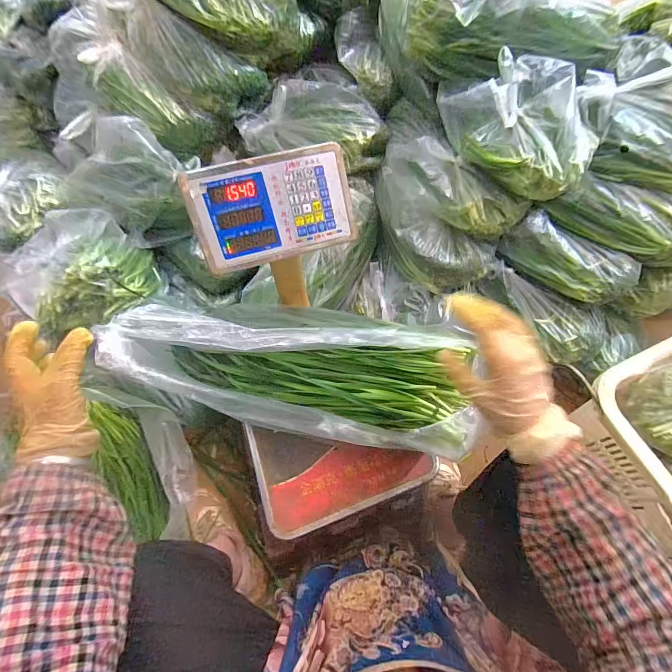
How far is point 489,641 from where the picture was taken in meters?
0.36

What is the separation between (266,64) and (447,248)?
2.521 ft

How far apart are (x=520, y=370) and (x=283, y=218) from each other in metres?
0.40

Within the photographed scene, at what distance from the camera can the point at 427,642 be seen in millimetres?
399

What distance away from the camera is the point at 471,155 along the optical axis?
71.8 cm

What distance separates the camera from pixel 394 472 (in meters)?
0.60

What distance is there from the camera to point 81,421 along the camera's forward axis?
33.3cm

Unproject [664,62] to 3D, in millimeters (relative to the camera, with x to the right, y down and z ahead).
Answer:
(673, -560, 688)

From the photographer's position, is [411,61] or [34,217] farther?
[34,217]

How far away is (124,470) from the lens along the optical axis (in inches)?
30.79

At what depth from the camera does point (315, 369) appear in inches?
23.41

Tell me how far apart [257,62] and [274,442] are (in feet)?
3.34

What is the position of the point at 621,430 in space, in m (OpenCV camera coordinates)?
(0.419, 0.138, 0.503)

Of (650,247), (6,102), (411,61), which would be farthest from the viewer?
(6,102)

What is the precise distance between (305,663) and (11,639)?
0.28 m

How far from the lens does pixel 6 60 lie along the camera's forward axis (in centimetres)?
115.8

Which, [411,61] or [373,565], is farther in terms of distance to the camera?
[411,61]

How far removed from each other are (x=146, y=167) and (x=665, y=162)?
3.675ft

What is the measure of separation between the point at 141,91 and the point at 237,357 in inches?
33.20

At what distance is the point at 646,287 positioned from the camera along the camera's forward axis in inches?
31.74

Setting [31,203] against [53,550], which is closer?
[53,550]

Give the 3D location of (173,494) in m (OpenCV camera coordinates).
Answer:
(-0.290, 0.285, 0.670)

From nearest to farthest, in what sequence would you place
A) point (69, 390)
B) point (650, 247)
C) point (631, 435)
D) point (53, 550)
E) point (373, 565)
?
point (53, 550) < point (69, 390) < point (631, 435) < point (373, 565) < point (650, 247)
